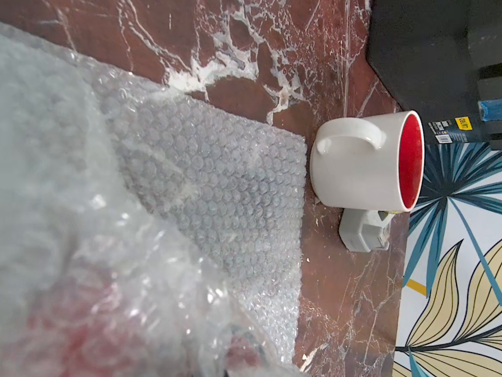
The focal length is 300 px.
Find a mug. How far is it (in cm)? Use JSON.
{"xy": [367, 156], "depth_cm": 25.8}
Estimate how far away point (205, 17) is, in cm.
20.1
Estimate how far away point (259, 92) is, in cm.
24.4
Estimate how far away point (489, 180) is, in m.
0.539
